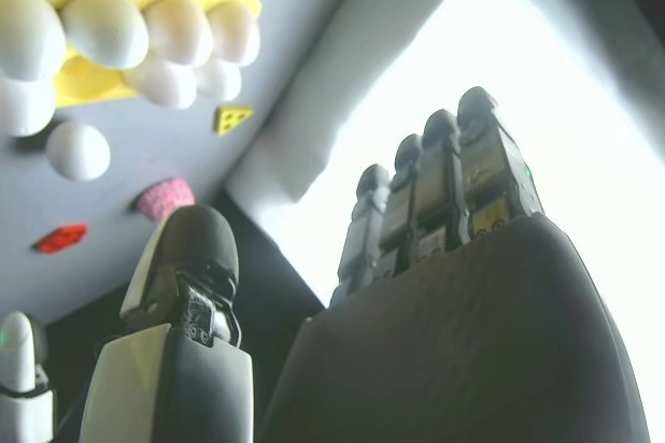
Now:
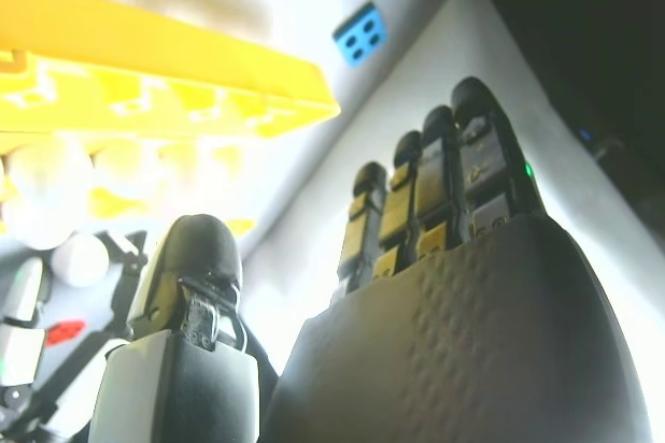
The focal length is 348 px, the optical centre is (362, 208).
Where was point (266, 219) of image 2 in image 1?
[262, 106]
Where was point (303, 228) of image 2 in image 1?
[305, 114]
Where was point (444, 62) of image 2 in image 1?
out of view
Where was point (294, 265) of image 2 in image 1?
[297, 155]
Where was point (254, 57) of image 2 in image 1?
out of view
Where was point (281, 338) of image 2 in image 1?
[290, 229]
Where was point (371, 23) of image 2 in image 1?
out of view
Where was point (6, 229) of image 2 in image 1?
out of view
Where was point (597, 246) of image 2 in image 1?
[642, 113]
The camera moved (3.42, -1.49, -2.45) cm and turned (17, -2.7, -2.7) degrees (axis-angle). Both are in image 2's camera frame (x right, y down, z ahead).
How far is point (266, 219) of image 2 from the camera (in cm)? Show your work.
In image 1: (262, 106)
Lens distortion: small
With the camera's turn undone = (262, 106) rotated by (-17, 2.7, 2.7) degrees = (286, 209)
Shift in x = 286 − 266 = 20 px
Pixels from centre = 286 − 362 = -76 px
Depth = (focal length × move right − pixels from centre × move ahead) ÷ shift = (348 × 3.42 − (-76) × (-2.45)) ÷ 20 = (1190.16 − 186.2) ÷ 20 = 1003.96 ÷ 20 = 50.2 cm
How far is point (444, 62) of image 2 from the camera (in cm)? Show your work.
In image 1: out of view, so can't triangulate
Depth ≈ 34.2 cm
